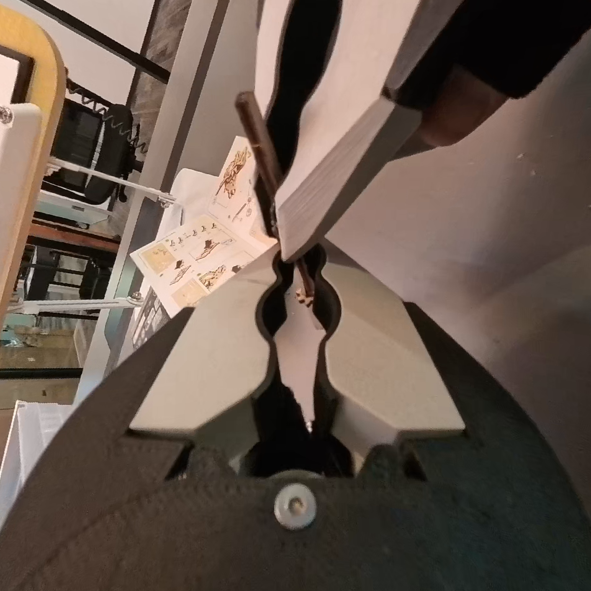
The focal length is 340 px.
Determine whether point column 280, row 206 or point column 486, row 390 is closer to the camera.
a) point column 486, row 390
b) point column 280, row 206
a
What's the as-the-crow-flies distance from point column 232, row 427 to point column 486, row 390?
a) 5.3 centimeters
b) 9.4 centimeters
a
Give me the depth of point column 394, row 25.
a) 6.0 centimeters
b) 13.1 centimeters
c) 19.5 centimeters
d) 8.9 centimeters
a
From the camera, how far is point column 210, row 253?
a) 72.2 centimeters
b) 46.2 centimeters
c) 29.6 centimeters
c
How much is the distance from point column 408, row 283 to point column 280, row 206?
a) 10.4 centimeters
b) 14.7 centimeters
a
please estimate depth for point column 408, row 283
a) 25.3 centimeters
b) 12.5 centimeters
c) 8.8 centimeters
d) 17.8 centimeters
d
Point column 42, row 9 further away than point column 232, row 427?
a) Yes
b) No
a
